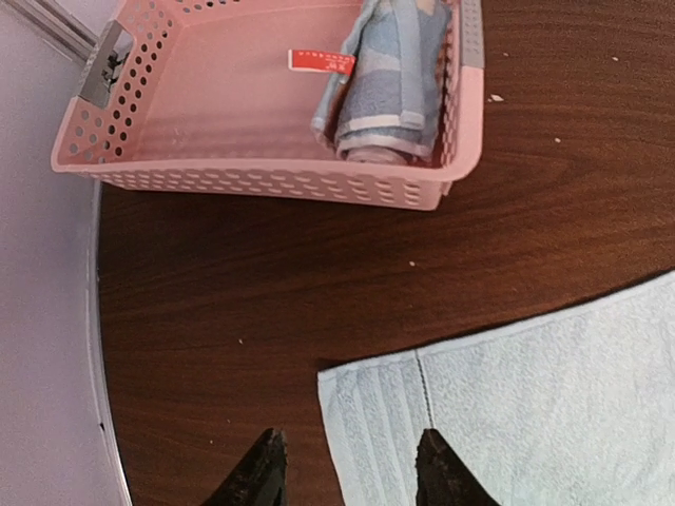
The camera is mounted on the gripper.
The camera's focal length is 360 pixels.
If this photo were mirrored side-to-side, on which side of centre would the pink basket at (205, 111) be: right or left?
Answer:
right
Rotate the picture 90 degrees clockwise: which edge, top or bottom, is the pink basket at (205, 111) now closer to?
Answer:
top
